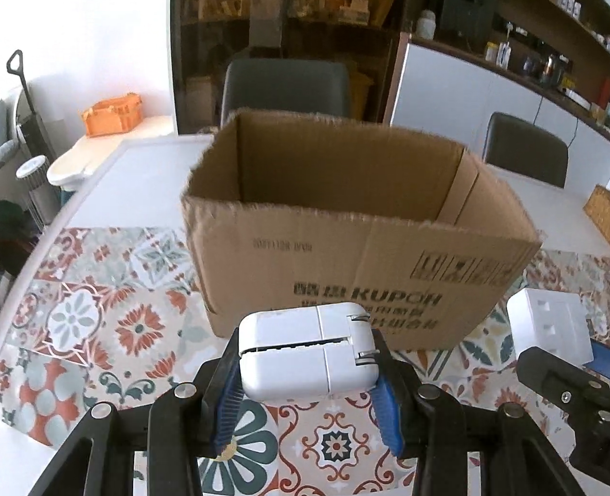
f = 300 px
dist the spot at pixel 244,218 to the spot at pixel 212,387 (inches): 4
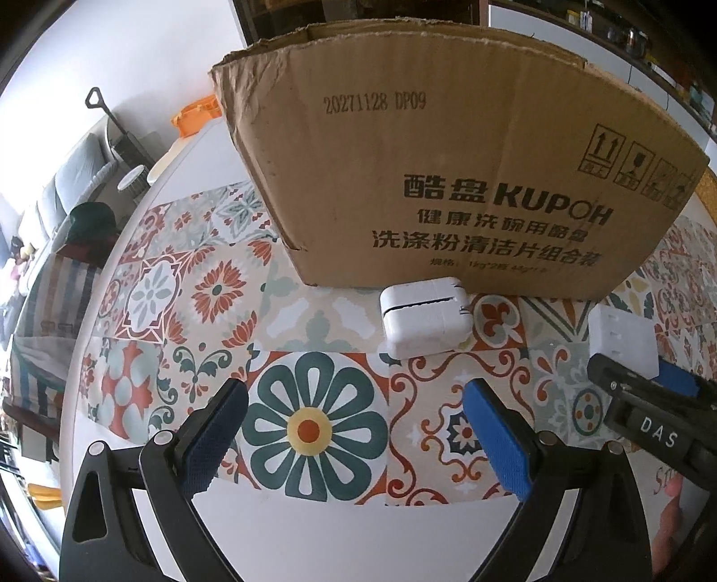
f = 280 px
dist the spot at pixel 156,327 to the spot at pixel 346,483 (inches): 8
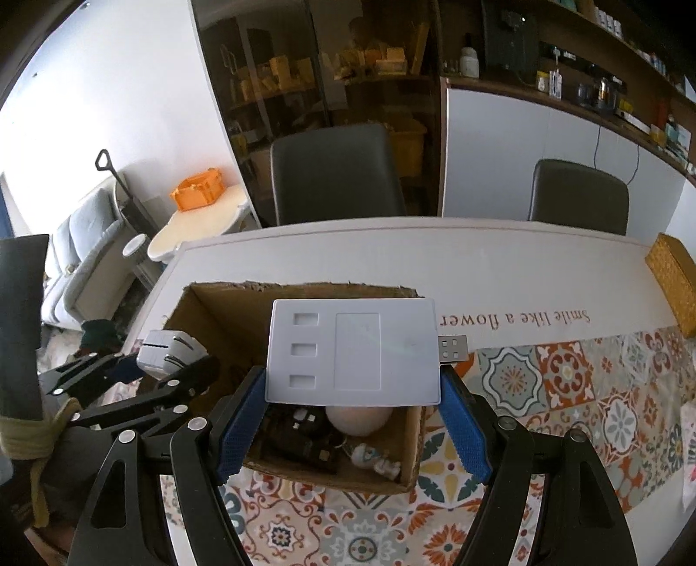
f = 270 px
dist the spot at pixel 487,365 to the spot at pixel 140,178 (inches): 84
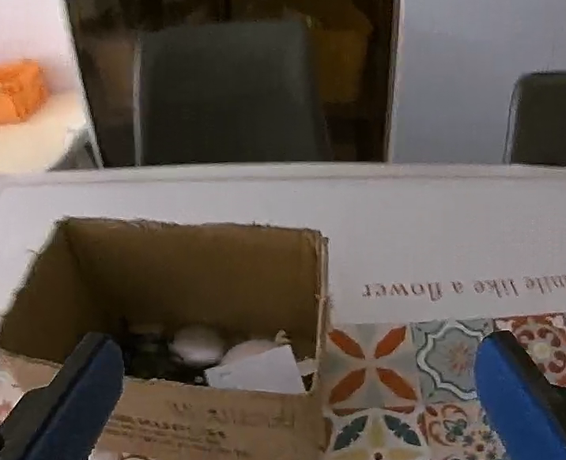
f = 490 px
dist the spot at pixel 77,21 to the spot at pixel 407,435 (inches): 48
